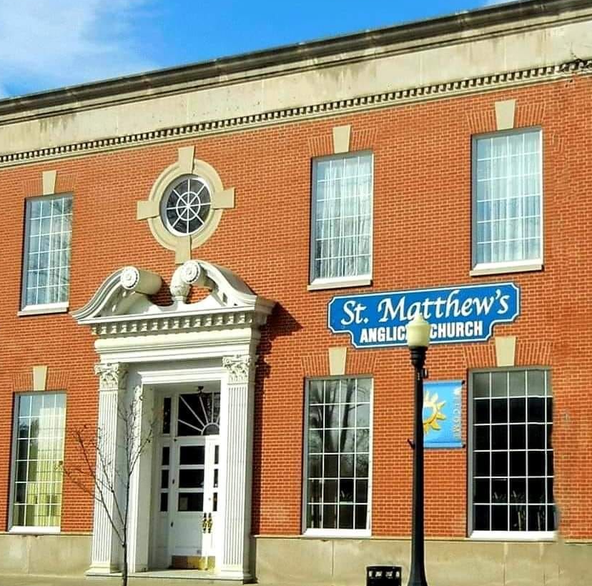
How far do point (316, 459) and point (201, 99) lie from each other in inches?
279

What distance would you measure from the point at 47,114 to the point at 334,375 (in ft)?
28.1

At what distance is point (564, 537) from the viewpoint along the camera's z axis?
1852 centimetres

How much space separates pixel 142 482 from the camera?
22570mm

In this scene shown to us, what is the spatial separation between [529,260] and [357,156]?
12.3 ft

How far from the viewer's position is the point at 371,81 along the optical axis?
846 inches

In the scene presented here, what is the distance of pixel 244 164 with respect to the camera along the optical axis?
22.7 m

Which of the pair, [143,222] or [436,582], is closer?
[436,582]

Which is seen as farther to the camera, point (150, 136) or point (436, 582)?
point (150, 136)

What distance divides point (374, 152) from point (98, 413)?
7.04 meters

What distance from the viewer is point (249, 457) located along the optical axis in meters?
21.5

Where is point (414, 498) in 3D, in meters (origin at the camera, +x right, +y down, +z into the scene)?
(1.51, 2.63, 15.94)

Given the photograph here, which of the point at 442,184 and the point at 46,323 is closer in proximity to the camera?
the point at 442,184

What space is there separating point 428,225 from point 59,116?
28.0 ft

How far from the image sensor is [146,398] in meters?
23.0

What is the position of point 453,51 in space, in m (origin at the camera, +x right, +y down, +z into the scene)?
(2.61, -3.99, 20.76)

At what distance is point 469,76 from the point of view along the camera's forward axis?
67.5ft

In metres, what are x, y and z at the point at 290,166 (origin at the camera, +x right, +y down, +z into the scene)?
(-0.09, -2.23, 22.15)

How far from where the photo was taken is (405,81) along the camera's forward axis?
69.5ft

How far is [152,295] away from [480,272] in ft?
20.9

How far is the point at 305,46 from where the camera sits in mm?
21965
